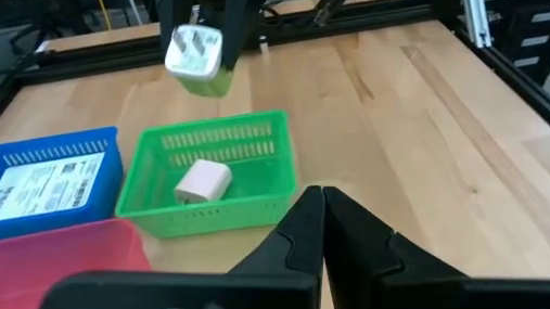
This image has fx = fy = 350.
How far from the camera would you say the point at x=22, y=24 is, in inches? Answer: 124.5 inches
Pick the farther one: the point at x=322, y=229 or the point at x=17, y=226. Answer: the point at x=17, y=226
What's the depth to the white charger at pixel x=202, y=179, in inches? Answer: 13.7 inches
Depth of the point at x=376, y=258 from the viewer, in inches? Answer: 2.5 inches
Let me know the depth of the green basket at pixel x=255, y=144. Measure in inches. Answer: 15.1 inches
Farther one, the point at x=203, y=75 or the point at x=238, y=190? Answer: the point at x=238, y=190
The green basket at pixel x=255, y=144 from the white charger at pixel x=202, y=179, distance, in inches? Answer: 2.8 inches
